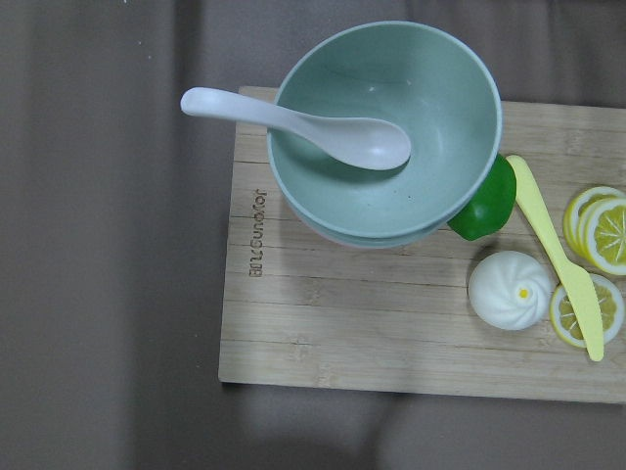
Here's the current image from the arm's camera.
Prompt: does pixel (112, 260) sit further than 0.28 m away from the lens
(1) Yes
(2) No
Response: 1

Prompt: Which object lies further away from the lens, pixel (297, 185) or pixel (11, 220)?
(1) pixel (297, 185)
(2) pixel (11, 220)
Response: 2

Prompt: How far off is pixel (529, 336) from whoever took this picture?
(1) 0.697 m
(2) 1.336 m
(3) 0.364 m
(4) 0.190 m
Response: 3

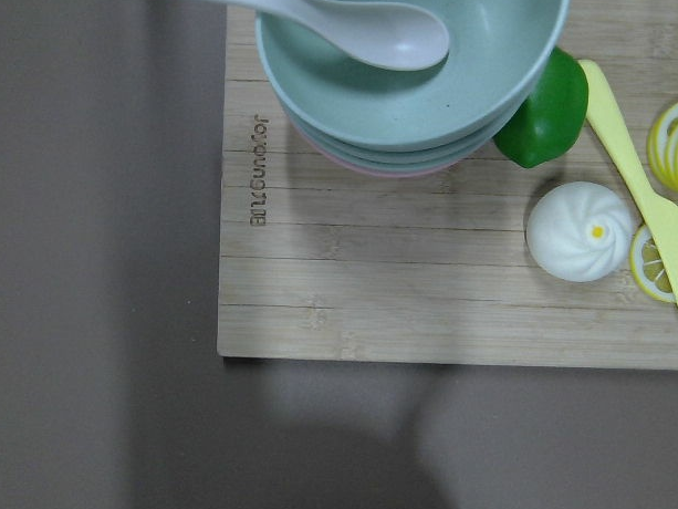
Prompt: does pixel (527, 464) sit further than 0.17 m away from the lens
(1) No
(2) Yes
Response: 2

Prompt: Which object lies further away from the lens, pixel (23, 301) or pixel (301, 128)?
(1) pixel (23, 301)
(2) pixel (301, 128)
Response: 1

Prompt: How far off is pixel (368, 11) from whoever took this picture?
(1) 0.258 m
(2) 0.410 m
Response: 1

